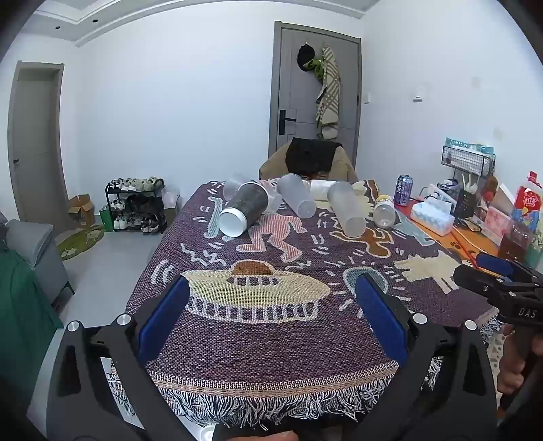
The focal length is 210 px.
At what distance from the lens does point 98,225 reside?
71.97 inches

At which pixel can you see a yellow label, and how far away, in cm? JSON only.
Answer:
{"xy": [385, 199], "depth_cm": 53.4}

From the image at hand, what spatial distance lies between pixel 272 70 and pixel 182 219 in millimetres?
1755

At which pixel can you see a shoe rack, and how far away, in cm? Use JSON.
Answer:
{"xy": [136, 205], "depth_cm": 175.7}

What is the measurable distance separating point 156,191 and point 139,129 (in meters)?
0.666

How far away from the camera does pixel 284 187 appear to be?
2.014 ft

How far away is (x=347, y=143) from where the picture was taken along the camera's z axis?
1917mm

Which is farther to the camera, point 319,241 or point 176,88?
point 176,88

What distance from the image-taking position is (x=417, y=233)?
47.9cm

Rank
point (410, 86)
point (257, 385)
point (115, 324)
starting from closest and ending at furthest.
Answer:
point (115, 324), point (257, 385), point (410, 86)

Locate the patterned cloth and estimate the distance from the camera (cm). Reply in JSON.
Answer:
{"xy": [272, 332], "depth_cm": 23.1}

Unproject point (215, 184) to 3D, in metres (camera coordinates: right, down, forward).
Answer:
(-0.191, -0.113, 0.688)

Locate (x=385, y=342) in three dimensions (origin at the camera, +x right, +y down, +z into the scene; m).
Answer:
(0.051, 0.056, 0.071)

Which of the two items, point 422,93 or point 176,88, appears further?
point 176,88

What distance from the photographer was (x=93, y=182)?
171.0cm

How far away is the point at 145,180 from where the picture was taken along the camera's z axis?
1.693 metres

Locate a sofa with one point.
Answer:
(31, 258)

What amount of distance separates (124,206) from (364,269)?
2158 millimetres

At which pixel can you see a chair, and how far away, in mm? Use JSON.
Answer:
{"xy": [340, 168], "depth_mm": 1082}

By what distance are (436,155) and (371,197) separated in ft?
2.341

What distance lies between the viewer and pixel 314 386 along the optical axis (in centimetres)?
16.1

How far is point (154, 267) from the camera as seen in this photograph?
0.958 feet
